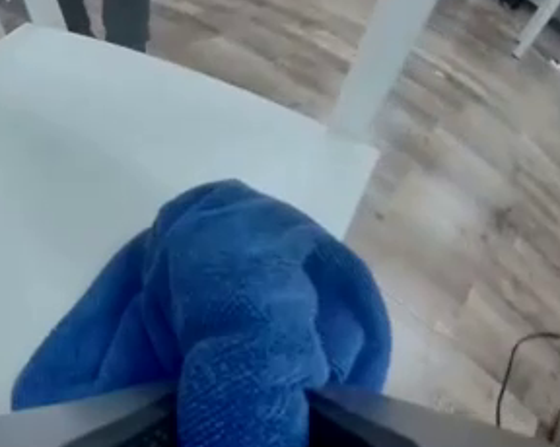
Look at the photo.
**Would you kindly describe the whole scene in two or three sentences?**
A gripper is holding a bunched-up blue cloth over a flat white surface that looks like a chair seat. Below is a wood-look floor in grey and brown tones, with a dark cable at the right. Part of a dark pair of legs or similar upright shapes can be seen near the top left.

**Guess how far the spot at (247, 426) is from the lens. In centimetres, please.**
6cm

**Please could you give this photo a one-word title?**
Wiping

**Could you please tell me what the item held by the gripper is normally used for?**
Wiping and cleaning surfaces

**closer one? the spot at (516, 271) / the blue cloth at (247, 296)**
the blue cloth at (247, 296)

